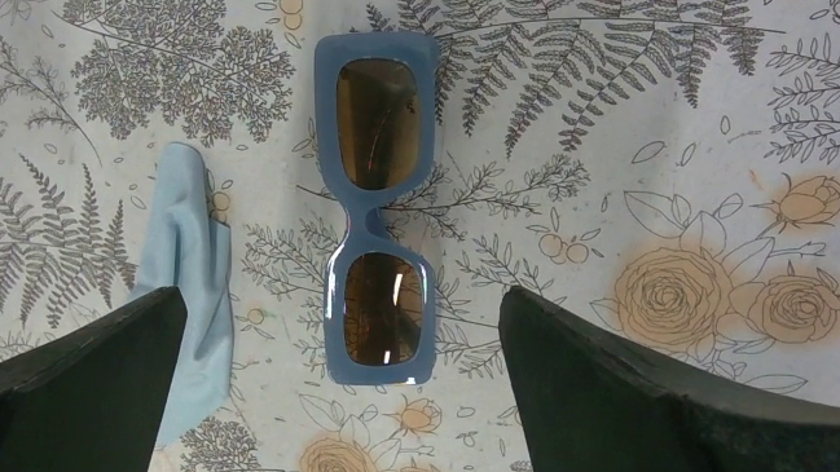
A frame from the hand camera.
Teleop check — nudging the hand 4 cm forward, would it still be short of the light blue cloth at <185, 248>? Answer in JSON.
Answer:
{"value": true}
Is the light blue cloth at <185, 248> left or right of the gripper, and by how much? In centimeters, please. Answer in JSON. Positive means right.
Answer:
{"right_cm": -7.3}
